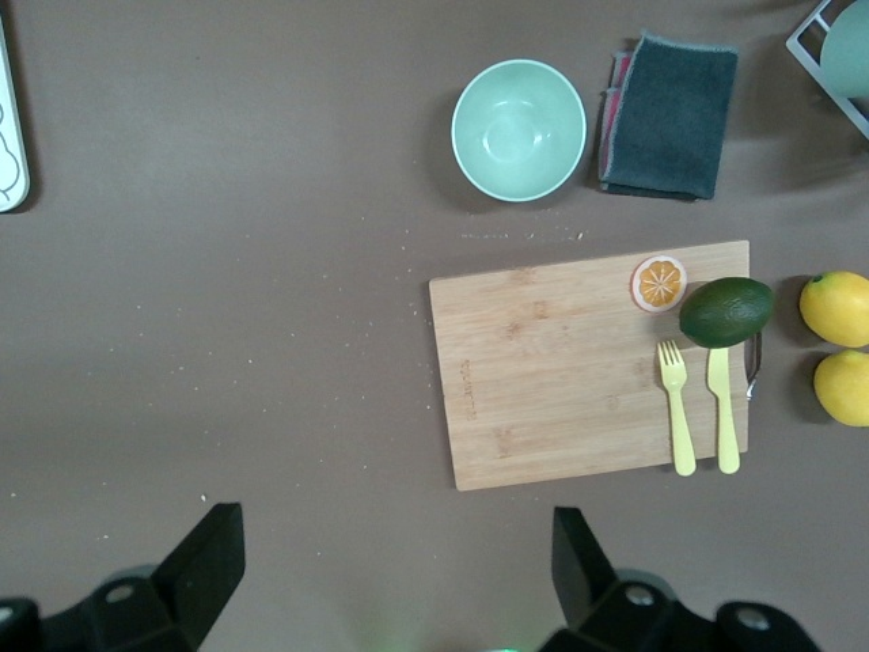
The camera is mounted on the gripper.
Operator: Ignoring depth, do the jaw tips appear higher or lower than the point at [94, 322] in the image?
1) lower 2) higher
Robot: 1)
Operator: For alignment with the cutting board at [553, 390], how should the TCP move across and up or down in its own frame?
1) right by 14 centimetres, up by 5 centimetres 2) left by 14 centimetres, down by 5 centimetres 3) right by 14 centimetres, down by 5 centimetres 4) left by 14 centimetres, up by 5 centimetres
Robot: 3)
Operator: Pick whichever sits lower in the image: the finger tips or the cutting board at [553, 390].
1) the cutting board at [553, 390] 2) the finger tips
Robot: 2)
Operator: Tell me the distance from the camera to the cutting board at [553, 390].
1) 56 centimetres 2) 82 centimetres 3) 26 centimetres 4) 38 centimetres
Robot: 1)
